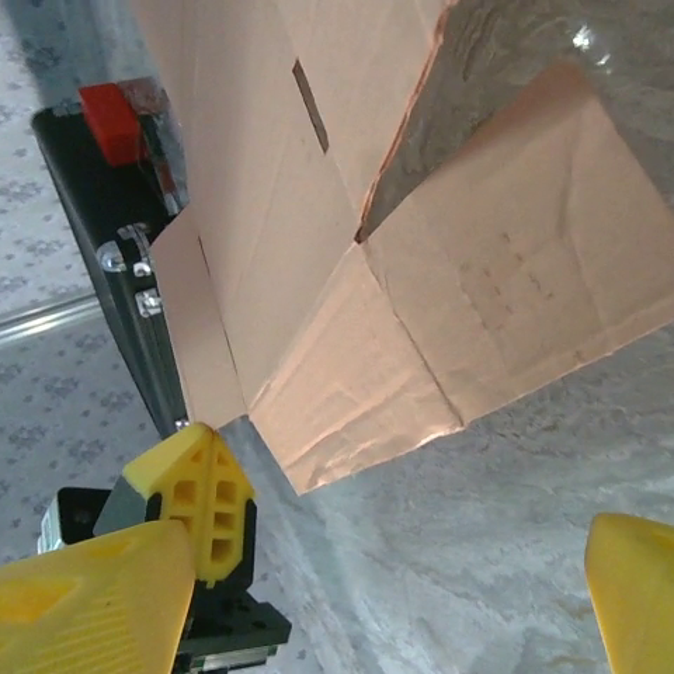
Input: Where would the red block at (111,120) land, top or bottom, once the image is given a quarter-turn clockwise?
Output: top
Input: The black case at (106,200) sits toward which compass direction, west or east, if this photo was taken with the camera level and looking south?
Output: east
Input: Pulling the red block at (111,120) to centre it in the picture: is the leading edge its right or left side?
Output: right
